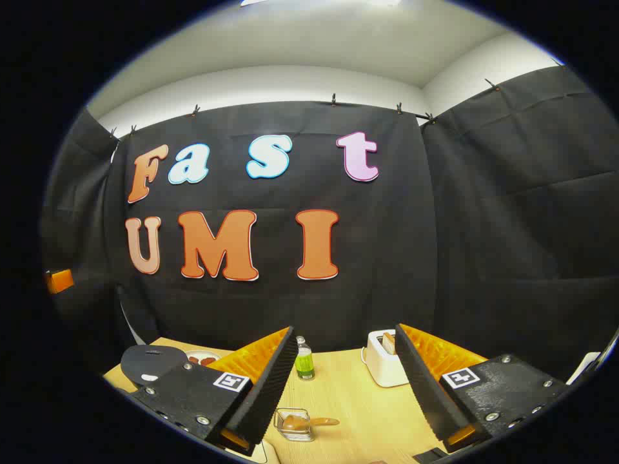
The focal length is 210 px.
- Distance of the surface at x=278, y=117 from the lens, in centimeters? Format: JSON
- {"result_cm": 87.8}
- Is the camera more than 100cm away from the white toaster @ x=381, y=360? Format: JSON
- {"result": false}
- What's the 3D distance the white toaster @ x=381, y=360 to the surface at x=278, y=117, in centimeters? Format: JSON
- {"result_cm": 120.5}
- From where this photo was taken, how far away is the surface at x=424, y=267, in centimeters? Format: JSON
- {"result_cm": 85.3}
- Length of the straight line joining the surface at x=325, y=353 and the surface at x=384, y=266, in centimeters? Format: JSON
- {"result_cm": 51.6}
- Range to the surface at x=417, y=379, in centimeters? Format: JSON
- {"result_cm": 7.0}
